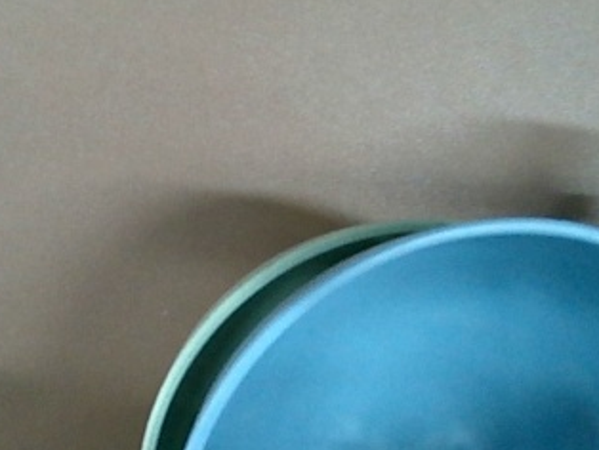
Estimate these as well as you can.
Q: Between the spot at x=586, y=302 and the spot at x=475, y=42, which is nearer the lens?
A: spot at x=586, y=302
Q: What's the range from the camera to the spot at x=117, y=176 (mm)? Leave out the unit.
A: 213
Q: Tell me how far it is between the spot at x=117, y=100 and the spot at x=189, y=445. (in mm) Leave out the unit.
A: 111
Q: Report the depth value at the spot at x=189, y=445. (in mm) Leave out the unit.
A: 137
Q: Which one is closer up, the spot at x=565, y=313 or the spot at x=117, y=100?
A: spot at x=565, y=313
